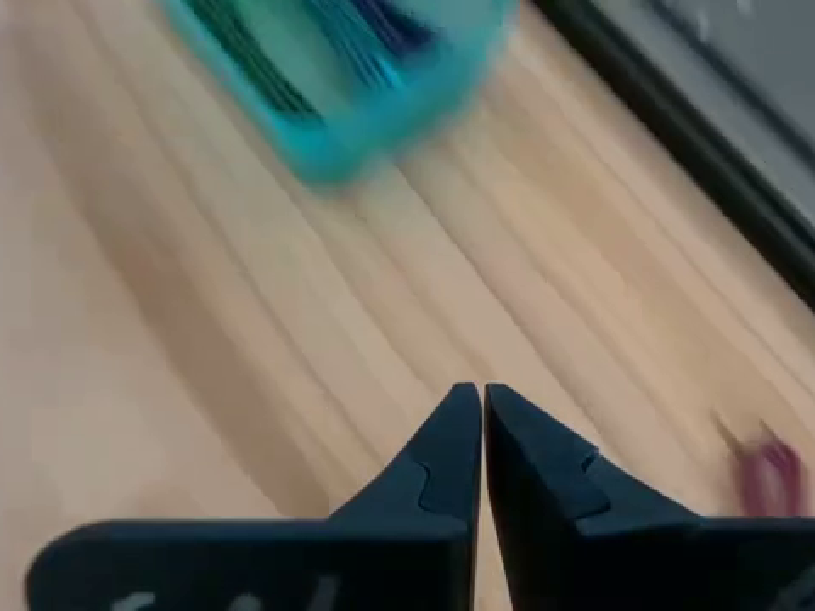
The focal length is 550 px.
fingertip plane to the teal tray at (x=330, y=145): 0.169 m
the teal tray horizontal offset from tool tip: 0.058 m to the left
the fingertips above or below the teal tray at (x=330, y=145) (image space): below
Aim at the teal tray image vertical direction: up
